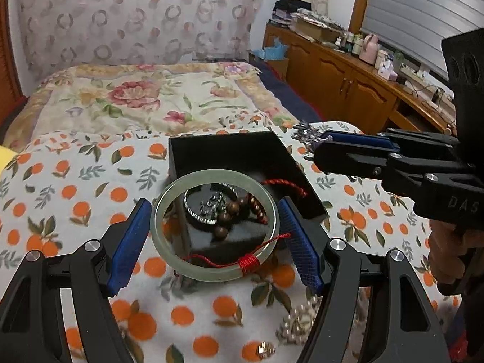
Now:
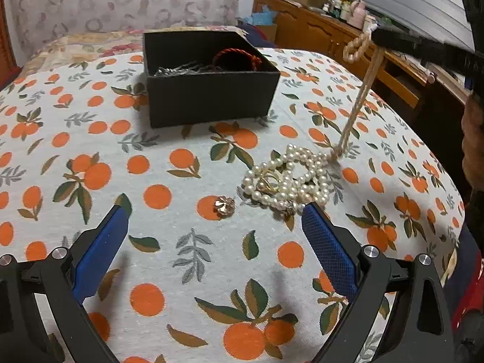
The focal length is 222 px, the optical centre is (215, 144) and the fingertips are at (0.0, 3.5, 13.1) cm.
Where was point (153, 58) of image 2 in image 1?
[180, 158]
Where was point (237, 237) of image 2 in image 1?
out of view
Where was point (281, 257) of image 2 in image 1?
out of view
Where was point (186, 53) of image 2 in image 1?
[216, 158]
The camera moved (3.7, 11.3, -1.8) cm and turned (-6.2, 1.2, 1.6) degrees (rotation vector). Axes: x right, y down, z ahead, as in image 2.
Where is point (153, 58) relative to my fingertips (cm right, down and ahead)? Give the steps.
Same point in image 1: (180, 158)
Lens distortion: too large to triangulate
Depth by eye: about 26.9 cm
Right of the camera: about -8.1 cm
Down from the camera: about -11.4 cm
Offset = (right, down, depth) - fingertips = (-8.1, -11.4, 26.9) - (0.0, 3.5, 13.1) = (-8.1, -14.9, 13.8) cm
Between the fingers? no
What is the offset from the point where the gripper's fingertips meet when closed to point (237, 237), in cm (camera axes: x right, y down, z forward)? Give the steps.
Same point in image 1: out of view, so can't triangulate
Depth by eye: about 14.4 cm
Right of the camera: about 1.5 cm
Down from the camera: about 6.5 cm
Offset = (right, down, depth) - fingertips = (1.5, 6.5, 14.4) - (0.0, 3.5, 13.1) = (1.5, 3.0, 1.3) cm
Between the fingers? no
